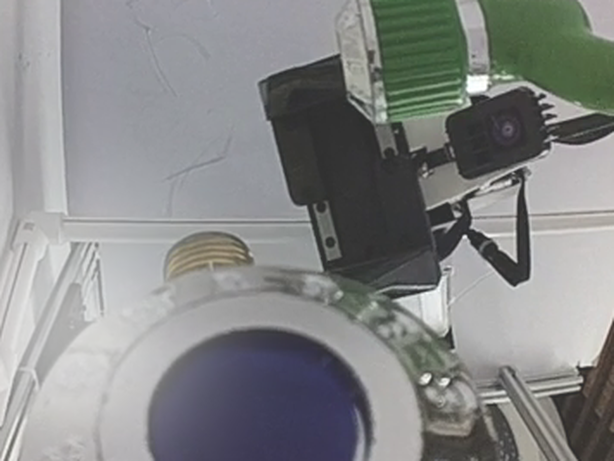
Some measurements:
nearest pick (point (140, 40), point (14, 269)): Point (14, 269).
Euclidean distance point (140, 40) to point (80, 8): 9.0 cm.
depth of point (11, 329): 46.7 cm.
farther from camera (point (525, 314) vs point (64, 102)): Point (525, 314).
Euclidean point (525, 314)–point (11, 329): 83.2 cm.
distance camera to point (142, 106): 73.9 cm.
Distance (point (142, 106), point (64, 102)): 10.6 cm.
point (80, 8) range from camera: 66.7 cm.
